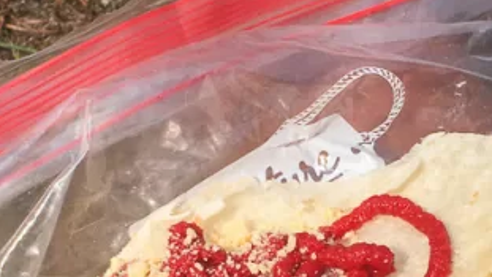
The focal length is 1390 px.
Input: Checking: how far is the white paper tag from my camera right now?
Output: about 39.8 centimeters
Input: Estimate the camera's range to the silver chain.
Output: about 40.4 centimeters
